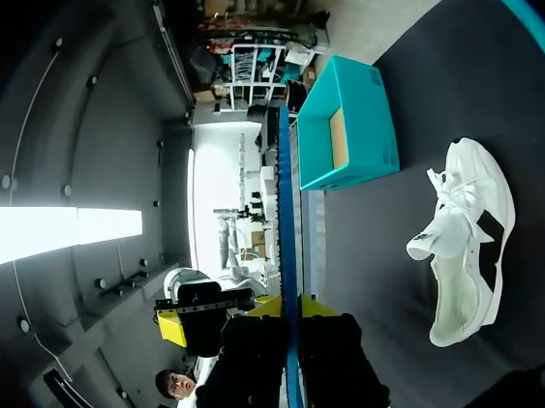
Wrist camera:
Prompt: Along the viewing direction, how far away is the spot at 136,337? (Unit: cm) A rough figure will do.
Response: around 246 centimeters

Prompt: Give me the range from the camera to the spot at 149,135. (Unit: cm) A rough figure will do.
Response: around 375 centimeters

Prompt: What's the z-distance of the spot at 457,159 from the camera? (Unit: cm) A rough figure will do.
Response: around 19 centimeters

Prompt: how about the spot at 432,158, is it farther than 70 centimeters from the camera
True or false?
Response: false

